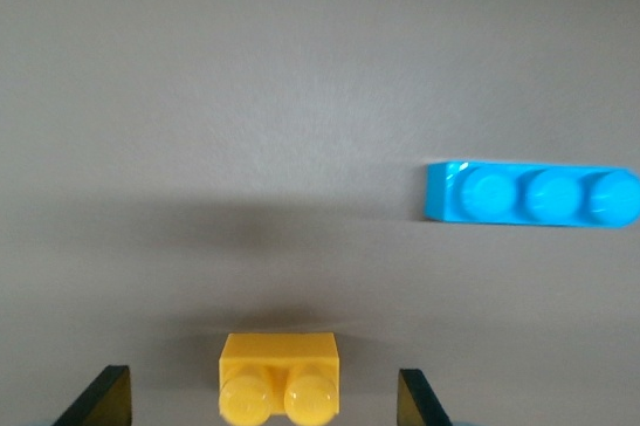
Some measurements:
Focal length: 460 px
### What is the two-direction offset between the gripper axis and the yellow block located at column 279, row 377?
The gripper should go 2 mm to the right and 31 mm down.

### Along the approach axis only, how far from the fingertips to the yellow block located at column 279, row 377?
64 mm in the pointing direction.

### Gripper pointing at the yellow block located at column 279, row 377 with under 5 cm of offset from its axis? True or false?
true

